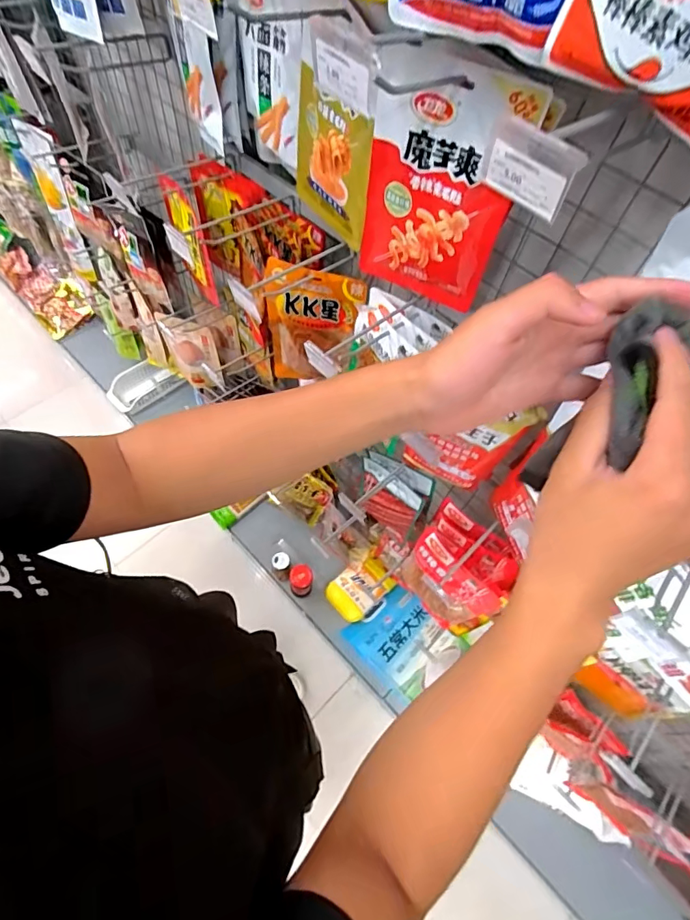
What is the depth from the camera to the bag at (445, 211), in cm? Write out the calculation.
Opposite edges: (476, 83), (449, 309)
True size across the view ≈ 26.7 cm
Apparent size = √((476 − 449)² + (309 − 83)²) = 228 px
Focal length ≈ 460 px
Depth = focal length × true size / apparent size = 460 × 26.7 / 228 = 53.9 cm
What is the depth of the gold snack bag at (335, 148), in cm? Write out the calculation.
Opposite edges: (344, 20), (333, 232)
True size across the view ≈ 29.2 cm
Apparent size = √((344 − 333)² + (232 − 20)²) = 212 px
Depth = focal length × true size / apparent size = 460 × 29.2 / 212 = 63.4 cm
